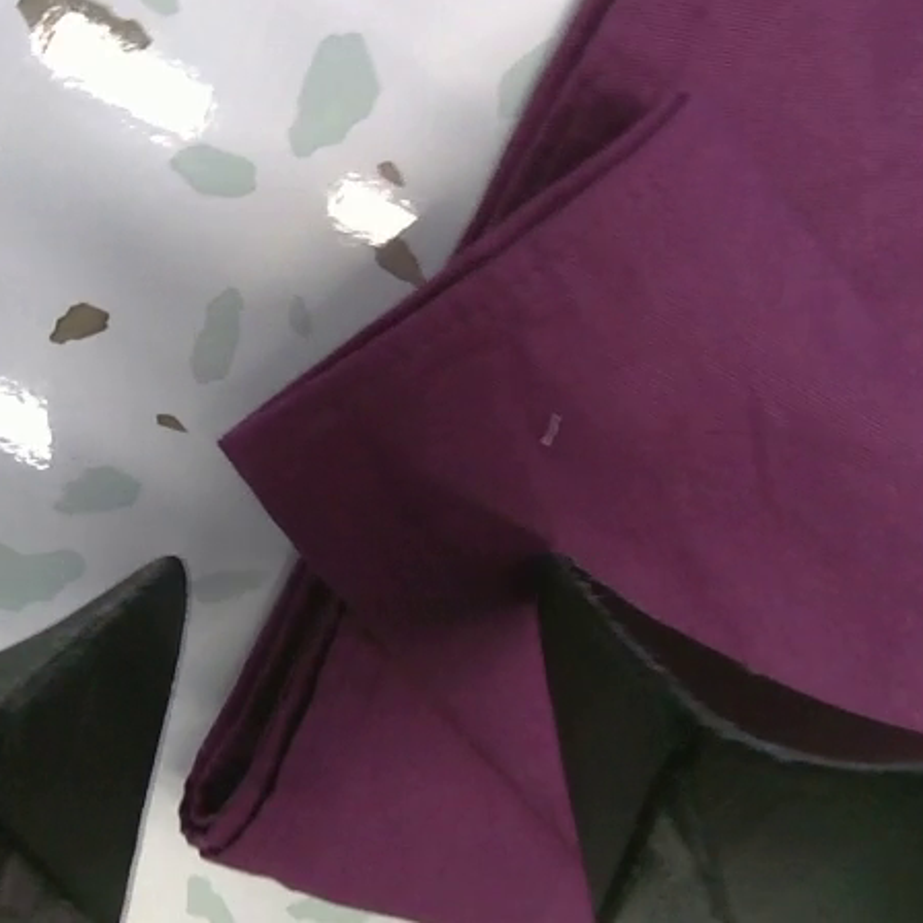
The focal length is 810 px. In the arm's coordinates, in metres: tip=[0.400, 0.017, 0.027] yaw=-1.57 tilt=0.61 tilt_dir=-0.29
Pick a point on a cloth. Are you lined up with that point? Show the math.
Cloth: pixel (720, 361)
Where the gripper would land, going straight down: (362, 567)
Gap right in the image ≈ 0.068 m
Gap up in the image ≈ 0.037 m
Image right, in the arm's axes = (cos(yaw), sin(yaw)) = (cos(-1.57), sin(-1.57)) = (0.001, -1.000)
Image up, in the arm's axes = (-sin(yaw), cos(yaw)) = (1.000, 0.001)
Move = gap right * image right + gap up * image up = 0.068 * (0.001, -1.000) + 0.037 * (1.000, 0.001) = (0.037, -0.068) m
Goal = tip + move = (0.400, 0.017) + (0.037, -0.068) = (0.437, -0.051) m
Distance to move = sqrt(0.037^2 + (-0.068)^2) = 0.077 m
Lined up (within 0.02 m)? 0.077 >= 0.02, so no
